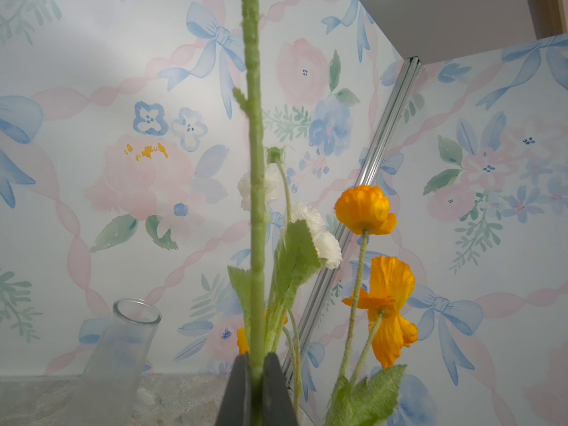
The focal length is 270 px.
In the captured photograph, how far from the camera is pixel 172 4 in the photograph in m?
0.45

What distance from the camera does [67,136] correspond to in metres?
0.39

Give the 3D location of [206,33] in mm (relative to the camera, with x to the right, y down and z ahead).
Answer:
(-148, -316, 493)

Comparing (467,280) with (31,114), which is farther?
(467,280)

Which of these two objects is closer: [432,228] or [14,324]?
[14,324]

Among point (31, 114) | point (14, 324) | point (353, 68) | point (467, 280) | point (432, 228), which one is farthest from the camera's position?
point (353, 68)

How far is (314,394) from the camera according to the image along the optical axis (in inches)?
29.69

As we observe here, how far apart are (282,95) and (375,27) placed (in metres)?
0.34

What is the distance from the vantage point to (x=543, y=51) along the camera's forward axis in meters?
0.62

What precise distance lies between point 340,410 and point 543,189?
623 millimetres

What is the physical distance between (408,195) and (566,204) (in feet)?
0.90

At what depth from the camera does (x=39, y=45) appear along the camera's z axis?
13.76 inches

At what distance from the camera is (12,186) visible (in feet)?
1.17

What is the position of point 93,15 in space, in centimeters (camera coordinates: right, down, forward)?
(-29.5, -28.5, 38.1)

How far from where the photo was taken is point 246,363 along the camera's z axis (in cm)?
8.4

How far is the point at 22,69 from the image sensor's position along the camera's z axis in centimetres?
34.2

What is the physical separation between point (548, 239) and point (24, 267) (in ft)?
2.96

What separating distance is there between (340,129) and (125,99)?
1.741 feet

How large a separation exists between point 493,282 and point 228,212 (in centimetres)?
55.0

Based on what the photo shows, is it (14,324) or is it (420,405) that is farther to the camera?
(420,405)

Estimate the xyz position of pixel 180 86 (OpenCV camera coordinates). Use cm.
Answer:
(-19.7, -22.1, 48.1)

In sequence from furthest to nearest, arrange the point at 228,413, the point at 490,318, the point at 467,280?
1. the point at 467,280
2. the point at 490,318
3. the point at 228,413

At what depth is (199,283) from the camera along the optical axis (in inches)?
23.14
